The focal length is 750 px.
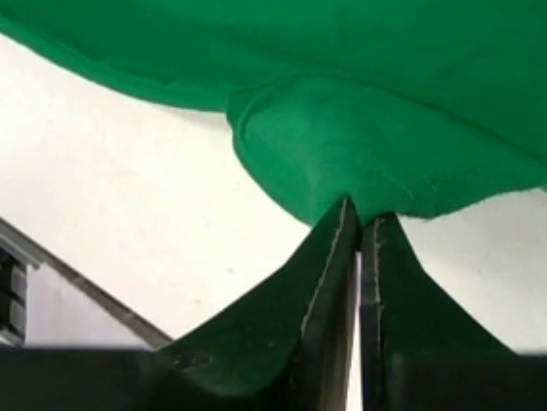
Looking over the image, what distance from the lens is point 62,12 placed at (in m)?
0.438

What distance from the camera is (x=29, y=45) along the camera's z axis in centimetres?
45.0

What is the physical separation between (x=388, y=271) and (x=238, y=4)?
29.0 centimetres

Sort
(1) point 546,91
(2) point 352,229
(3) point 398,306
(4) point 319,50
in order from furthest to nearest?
1. (4) point 319,50
2. (1) point 546,91
3. (2) point 352,229
4. (3) point 398,306

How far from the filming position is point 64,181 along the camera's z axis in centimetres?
51.5

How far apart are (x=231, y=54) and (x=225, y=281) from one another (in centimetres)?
13.4

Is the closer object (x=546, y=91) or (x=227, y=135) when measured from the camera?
(x=546, y=91)

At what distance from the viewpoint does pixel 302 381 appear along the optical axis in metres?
0.068

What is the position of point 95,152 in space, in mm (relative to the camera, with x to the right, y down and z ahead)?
(-108, -34, 486)

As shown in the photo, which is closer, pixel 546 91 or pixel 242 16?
pixel 546 91

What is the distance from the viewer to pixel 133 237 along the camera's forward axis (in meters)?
0.484

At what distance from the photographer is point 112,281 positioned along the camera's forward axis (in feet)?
1.680

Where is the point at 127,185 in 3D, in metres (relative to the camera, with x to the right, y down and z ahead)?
(-0.086, -0.013, 0.474)

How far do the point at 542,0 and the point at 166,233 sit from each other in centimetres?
26.9

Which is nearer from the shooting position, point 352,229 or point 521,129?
point 352,229

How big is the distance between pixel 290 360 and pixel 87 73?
1.253 ft

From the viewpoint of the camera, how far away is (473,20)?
0.295m

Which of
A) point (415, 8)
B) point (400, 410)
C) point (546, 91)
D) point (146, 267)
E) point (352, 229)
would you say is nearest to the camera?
point (400, 410)

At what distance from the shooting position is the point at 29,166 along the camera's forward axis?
536mm

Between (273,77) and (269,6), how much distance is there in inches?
1.39

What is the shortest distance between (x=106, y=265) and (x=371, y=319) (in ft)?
1.435

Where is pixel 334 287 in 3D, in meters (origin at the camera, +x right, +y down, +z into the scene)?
(0.009, 0.011, 0.103)

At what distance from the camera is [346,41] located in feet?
1.108
